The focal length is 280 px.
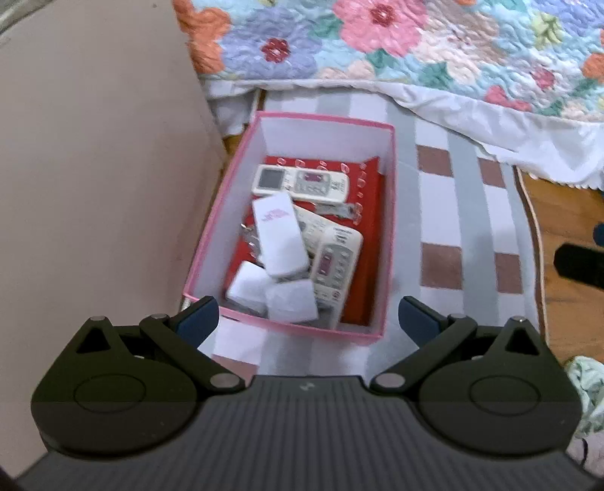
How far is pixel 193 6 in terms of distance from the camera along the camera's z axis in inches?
11.65

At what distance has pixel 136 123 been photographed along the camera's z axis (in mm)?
250

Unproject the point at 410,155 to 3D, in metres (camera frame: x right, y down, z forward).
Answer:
(0.194, -0.148, 0.470)

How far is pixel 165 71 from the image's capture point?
270mm

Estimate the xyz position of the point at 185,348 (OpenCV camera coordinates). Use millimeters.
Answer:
(-34, 32, 74)

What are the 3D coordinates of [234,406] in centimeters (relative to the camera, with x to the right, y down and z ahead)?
(-1.4, 3.6, 5.1)

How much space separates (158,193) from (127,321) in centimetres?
16.5

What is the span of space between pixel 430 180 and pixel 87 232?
1.606ft

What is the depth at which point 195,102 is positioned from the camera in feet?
1.202

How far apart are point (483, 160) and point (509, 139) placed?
0.076 metres

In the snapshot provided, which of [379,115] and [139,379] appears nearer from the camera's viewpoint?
[139,379]

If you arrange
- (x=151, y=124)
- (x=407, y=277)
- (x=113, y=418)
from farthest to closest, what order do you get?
(x=407, y=277) > (x=151, y=124) > (x=113, y=418)

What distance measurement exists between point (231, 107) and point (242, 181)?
207 millimetres

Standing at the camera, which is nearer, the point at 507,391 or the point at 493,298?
the point at 507,391

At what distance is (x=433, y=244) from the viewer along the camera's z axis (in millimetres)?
384

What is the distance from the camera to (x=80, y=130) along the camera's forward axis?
17.4 cm

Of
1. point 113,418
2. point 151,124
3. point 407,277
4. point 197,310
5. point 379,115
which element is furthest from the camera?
point 379,115

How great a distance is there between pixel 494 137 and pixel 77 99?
630 mm

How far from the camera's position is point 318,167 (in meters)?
0.450

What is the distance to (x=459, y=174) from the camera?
44.8 cm

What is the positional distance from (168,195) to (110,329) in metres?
0.312

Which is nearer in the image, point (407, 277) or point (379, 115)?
point (407, 277)

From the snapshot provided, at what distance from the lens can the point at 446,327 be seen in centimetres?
9.4
